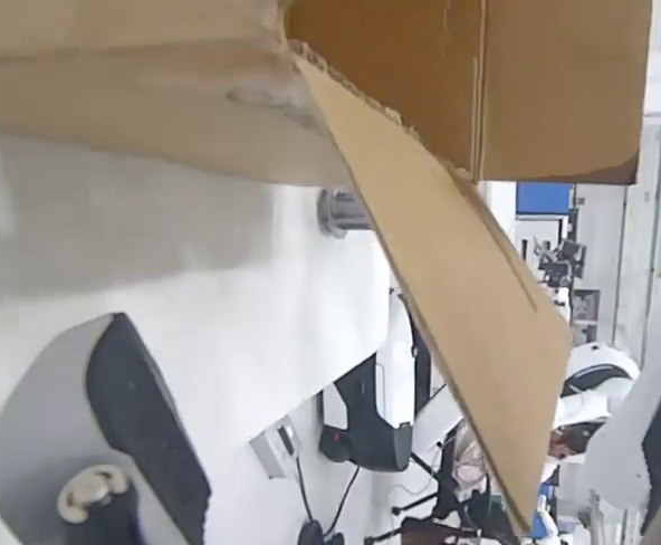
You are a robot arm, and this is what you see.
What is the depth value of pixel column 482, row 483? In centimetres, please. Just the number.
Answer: 277.0
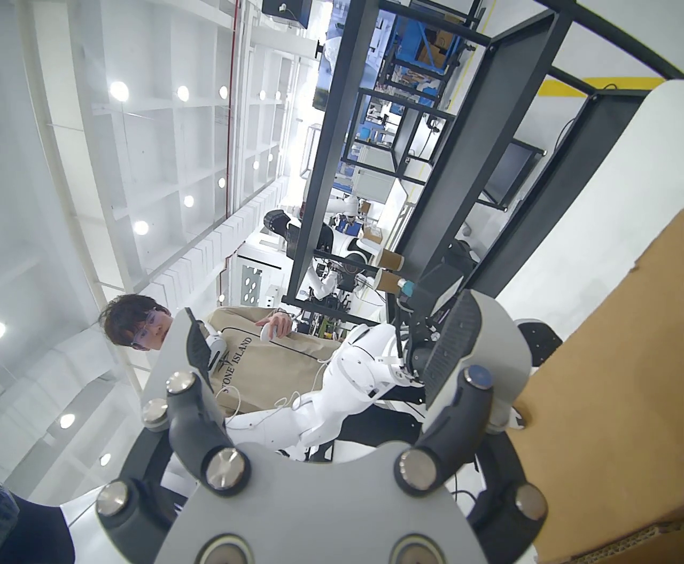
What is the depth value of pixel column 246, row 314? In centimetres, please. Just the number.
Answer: 96.9
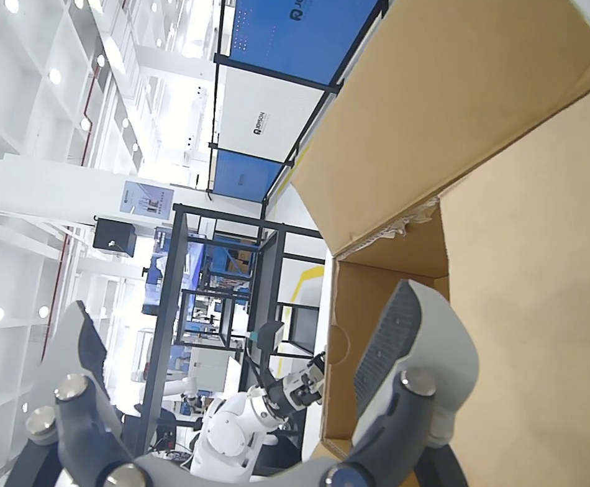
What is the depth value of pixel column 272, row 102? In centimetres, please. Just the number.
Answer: 285.5
